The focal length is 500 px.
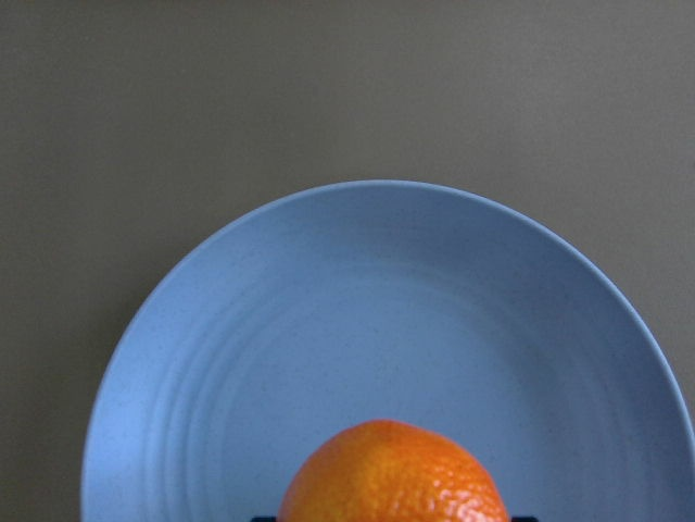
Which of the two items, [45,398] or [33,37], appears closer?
[45,398]

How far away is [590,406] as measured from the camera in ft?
0.650

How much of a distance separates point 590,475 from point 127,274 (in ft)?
0.710

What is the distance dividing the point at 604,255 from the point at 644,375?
0.056 metres

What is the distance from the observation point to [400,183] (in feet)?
0.672

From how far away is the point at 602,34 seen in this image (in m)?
0.240

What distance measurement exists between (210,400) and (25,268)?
11.4 centimetres

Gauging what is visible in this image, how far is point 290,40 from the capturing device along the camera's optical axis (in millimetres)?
251

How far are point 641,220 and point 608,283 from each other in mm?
50

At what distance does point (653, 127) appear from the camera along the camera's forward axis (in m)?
0.230

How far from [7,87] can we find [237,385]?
0.198 metres

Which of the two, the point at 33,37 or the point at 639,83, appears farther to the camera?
the point at 33,37

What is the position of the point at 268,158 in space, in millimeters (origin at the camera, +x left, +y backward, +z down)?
(38, -240, -48)

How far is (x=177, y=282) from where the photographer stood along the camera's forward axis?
202mm

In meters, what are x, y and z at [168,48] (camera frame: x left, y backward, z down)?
(0.092, -0.256, -0.108)

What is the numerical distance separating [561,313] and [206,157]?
0.574 ft

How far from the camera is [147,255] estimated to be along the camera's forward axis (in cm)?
23.6

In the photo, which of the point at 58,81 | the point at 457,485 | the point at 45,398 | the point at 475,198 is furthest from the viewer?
the point at 58,81

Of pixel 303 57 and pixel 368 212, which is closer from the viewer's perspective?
pixel 368 212

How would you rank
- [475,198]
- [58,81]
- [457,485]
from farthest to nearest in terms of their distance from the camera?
[58,81]
[475,198]
[457,485]

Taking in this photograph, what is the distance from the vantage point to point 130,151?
24.7 cm

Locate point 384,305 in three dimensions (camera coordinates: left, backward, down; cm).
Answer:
(-1.6, -22.0, 2.0)

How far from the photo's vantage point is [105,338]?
0.230 metres
